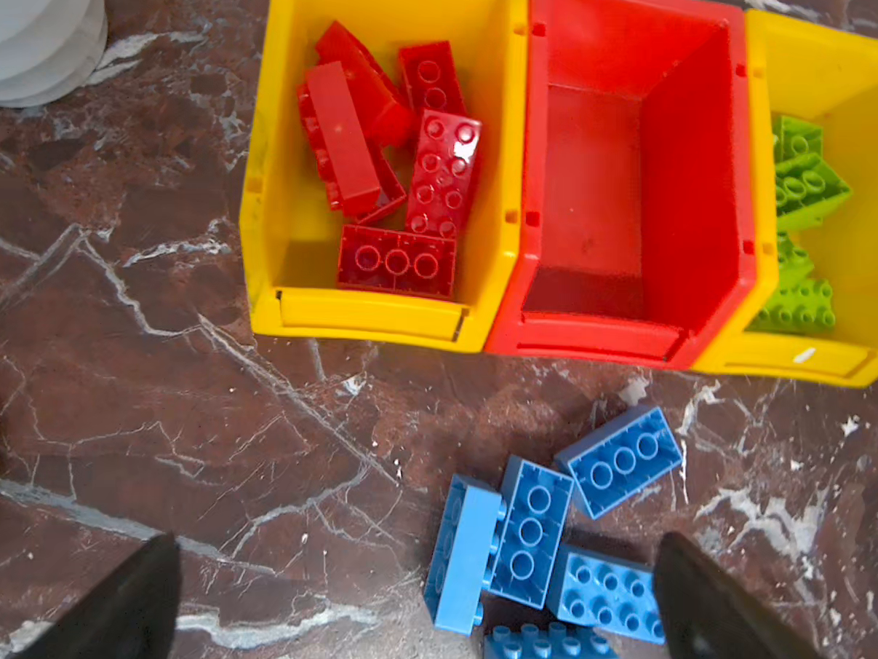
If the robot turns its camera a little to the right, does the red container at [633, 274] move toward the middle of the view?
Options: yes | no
yes
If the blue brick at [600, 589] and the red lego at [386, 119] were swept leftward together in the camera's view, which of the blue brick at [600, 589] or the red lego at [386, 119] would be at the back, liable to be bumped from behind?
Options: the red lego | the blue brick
the blue brick
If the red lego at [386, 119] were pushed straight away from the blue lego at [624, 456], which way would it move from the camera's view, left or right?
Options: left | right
left
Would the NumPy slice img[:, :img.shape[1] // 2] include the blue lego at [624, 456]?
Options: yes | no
no
